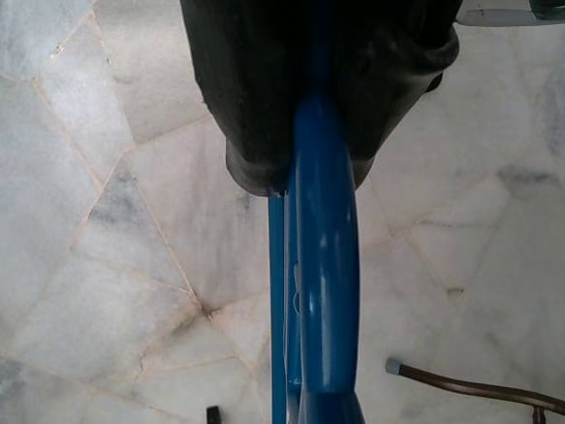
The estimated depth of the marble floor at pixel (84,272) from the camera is 65.3cm.
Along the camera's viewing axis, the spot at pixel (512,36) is 62.6cm out.
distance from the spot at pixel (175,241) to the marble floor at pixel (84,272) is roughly 16.7cm
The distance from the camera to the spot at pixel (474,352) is 71.0cm.
